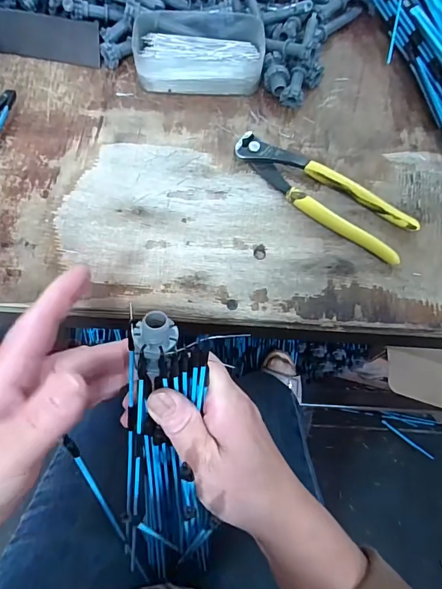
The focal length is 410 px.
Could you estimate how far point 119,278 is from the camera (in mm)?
318

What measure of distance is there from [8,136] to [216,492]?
1.120ft

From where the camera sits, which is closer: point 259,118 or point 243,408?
point 243,408

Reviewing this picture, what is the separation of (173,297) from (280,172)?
153mm

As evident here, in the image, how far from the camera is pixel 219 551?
37.8 cm

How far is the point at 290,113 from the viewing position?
1.288 feet

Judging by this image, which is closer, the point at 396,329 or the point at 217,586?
the point at 396,329

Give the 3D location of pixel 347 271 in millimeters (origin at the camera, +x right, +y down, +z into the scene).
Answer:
(102, -18, 330)

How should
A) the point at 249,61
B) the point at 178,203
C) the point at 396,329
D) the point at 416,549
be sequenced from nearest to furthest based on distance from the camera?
the point at 396,329, the point at 178,203, the point at 249,61, the point at 416,549

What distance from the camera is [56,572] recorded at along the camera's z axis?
1.178ft

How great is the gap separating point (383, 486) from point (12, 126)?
106.1cm

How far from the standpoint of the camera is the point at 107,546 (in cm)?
38.4

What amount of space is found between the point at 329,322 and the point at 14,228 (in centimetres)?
26.2

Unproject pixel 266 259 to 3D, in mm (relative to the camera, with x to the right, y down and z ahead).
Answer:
(37, -29, 331)

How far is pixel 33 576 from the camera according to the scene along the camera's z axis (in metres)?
0.357

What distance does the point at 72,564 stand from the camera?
14.43 inches

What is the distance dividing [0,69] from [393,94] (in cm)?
38.7

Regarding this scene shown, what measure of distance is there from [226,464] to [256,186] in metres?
0.234

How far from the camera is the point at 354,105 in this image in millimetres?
401

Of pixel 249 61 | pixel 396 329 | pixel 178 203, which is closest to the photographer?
pixel 396 329

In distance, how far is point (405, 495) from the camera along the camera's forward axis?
3.248 feet

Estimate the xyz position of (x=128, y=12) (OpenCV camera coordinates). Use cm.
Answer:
(-8.6, -26.3, 37.9)

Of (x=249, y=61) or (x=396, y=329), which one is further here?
(x=249, y=61)
